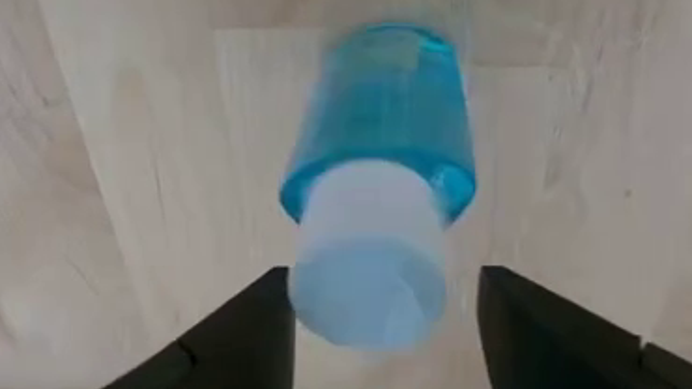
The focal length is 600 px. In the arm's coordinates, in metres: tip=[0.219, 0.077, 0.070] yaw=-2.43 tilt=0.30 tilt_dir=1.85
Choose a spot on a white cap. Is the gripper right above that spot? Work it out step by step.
White cap: at (373, 212)
Spot straight below the gripper: (400, 98)
Error right in the image: about -0.003 m
Error up in the image: about 0.024 m (measured parallel to the ground, though from here the point appears below the landing spot)
Image right, in the arm's axes = (cos(yaw), sin(yaw)) = (cos(-2.43), sin(-2.43)) = (-0.757, -0.653)
Image up, in the arm's axes = (-sin(yaw), cos(yaw)) = (0.653, -0.757)
Move = error right * image right + error up * image up = -0.003 * (-0.757, -0.653) + 0.024 * (0.653, -0.757) = (0.018, -0.016) m
Goal = tip + move = (0.219, 0.077) + (0.018, -0.016) = (0.237, 0.061) m
Length of the move = sqrt(0.018^2 + (-0.016)^2) = 0.024 m
Lined up (within 0.02 m)? 0.024 >= 0.02, so no
